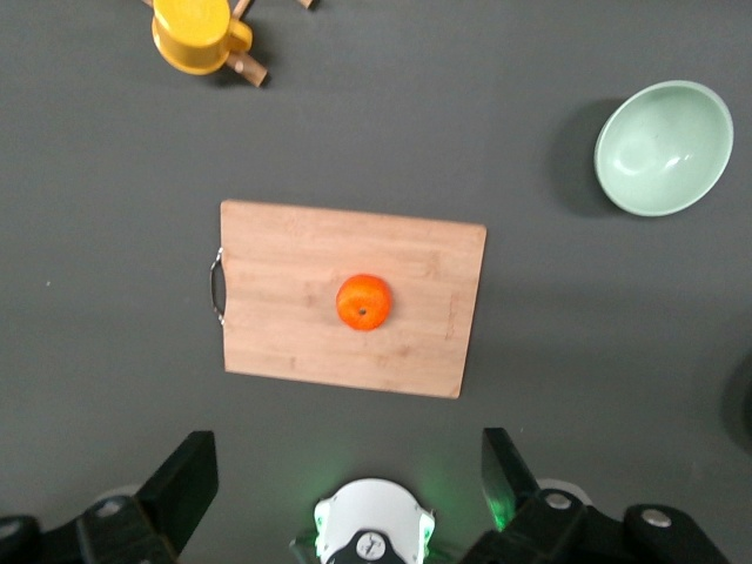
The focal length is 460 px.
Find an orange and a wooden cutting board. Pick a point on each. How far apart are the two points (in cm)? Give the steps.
Orange: at (364, 296), depth ~ 53.4 cm
Wooden cutting board: at (288, 255), depth ~ 58.3 cm
Difference in the image plane ~ 11.2 cm
Depth difference = 58.3 - 53.4 = 4.9 cm
Total distance = sqrt(difference in the image plane**2 + depth difference**2) = sqrt(11.2**2 + 4.9**2) = 12.2 cm
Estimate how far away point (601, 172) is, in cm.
50.5
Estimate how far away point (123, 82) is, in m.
0.543
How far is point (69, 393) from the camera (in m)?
0.686
